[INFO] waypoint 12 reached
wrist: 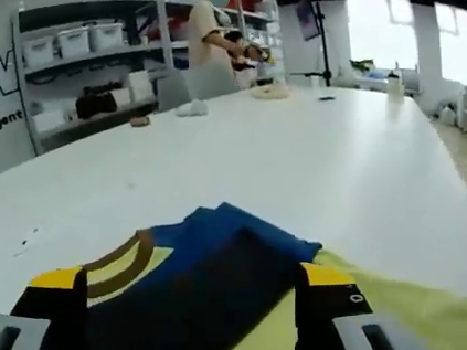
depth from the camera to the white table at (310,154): 47.4 cm
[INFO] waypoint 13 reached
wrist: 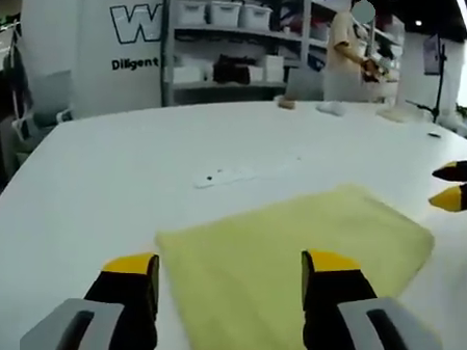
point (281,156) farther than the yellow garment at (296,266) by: 26.7 cm
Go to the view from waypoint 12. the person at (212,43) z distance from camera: 131.1 cm
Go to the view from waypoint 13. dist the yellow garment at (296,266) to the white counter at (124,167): 37.4 cm
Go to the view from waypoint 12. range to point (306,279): 10.0 cm
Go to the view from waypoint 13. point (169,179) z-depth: 39.5 cm
